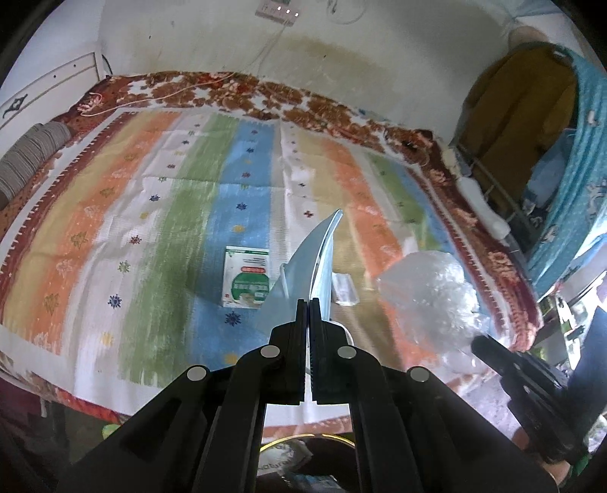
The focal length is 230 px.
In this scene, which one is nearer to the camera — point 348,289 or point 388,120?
point 348,289

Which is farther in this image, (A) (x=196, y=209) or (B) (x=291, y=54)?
(B) (x=291, y=54)

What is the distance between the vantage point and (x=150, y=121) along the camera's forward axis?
1.780 feet

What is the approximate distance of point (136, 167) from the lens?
41.2 centimetres

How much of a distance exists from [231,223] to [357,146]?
0.660m

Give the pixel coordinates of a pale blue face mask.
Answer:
[317, 266]

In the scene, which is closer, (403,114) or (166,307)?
(166,307)

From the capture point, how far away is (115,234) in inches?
12.03

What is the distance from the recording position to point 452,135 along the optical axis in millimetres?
1098

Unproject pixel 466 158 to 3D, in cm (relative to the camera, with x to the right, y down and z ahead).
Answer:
(92.0, -53.1, 103.6)

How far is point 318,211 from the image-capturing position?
1.657ft

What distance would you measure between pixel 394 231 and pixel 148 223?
55.0 centimetres

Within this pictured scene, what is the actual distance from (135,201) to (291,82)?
0.909m

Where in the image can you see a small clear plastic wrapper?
(344, 289)

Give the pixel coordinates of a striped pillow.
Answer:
(30, 159)

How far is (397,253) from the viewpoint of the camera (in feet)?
1.678

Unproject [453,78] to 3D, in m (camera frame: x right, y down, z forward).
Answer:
(0.794, -0.932, 0.806)

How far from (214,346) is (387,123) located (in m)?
1.206

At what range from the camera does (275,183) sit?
516mm

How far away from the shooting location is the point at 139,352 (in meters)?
0.224
